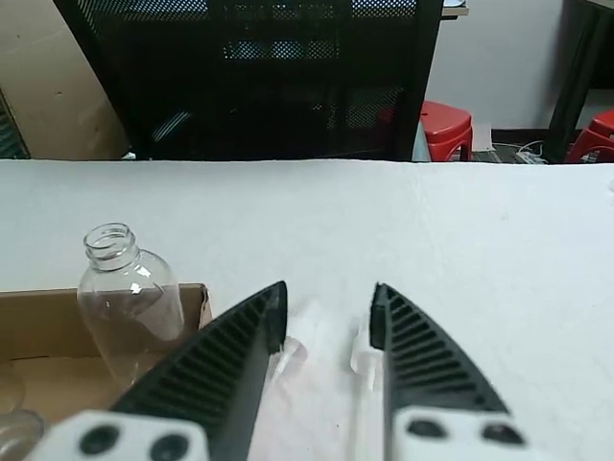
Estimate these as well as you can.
What is the distance between the camera and the surface at 204,179?
(A) 45.1 cm (B) 77.3 cm
(A)
Give me the range from the camera to the uncapped bottle at 129,307.
(A) 3.9 cm (B) 1.8 cm (C) 8.3 cm (D) 18.0 cm
(D)
When you look at this picture and think about how far things are from the camera, which would you say is nearer, the surface at 526,393 or the surface at 437,83?
(A) the surface at 526,393 (B) the surface at 437,83
(A)
Is it the surface at 73,377 or the surface at 154,396 that's farther from the camera?
(A) the surface at 154,396 (B) the surface at 73,377
(B)
Need the closer of the surface at 106,40 and the surface at 247,262 to the camera.
(A) the surface at 106,40 (B) the surface at 247,262
(B)
